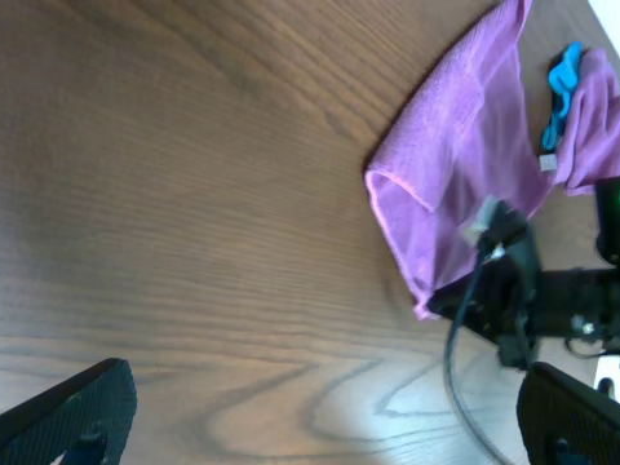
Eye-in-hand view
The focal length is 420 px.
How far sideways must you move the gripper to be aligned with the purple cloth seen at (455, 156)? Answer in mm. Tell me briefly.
Close to 134 mm right.
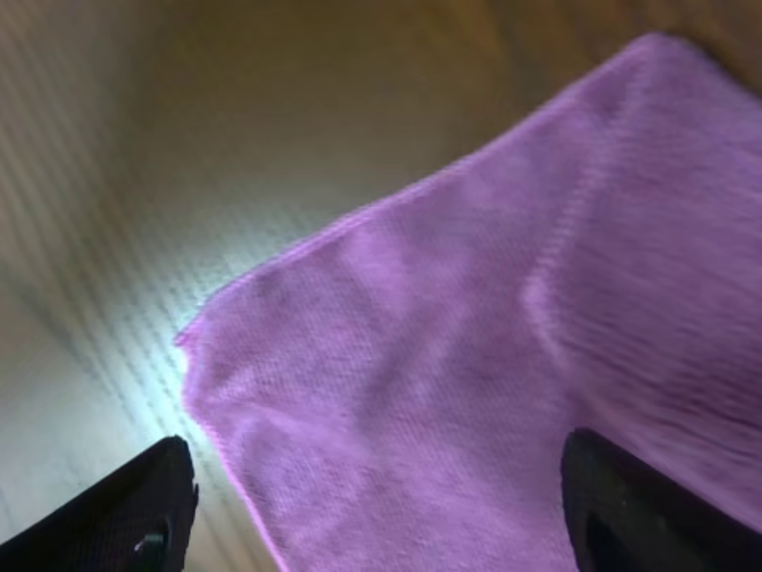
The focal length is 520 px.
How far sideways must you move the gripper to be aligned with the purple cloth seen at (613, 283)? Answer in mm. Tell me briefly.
Close to 73 mm right.
